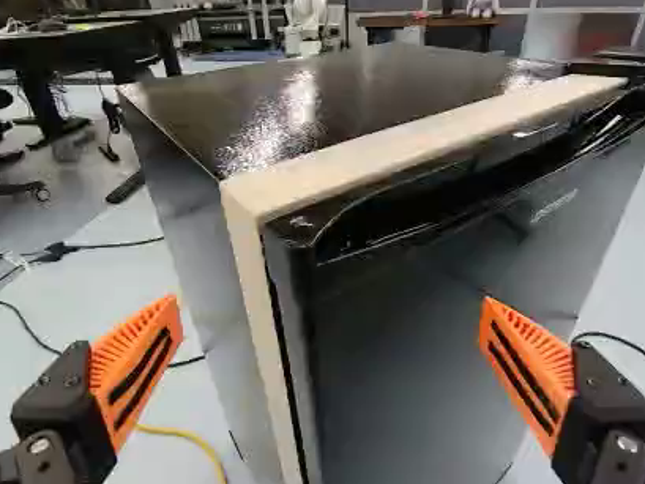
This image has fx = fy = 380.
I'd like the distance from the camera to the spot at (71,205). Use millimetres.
1867 millimetres.

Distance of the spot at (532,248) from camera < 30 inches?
Yes.

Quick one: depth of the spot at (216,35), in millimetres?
5753 millimetres.

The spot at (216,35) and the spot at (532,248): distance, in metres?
6.582 metres.

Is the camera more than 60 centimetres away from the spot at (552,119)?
No.

